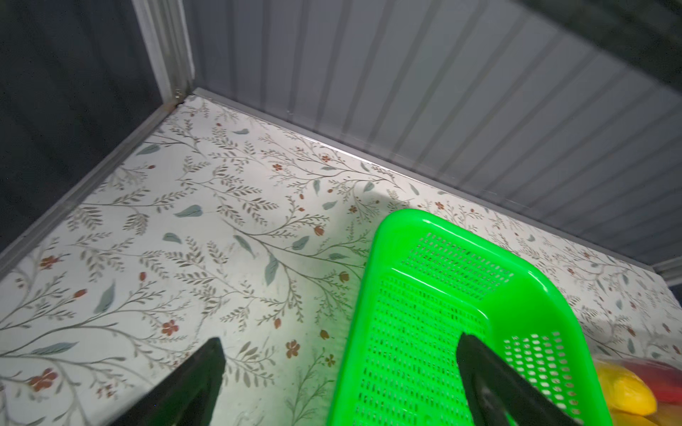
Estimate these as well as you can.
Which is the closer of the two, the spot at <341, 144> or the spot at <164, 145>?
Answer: The spot at <164, 145>, I think.
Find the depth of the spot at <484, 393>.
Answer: Looks like 0.079 meters.
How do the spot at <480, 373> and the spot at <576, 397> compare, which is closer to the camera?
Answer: The spot at <480, 373> is in front.
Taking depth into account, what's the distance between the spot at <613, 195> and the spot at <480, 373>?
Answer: Estimated: 0.657 meters.
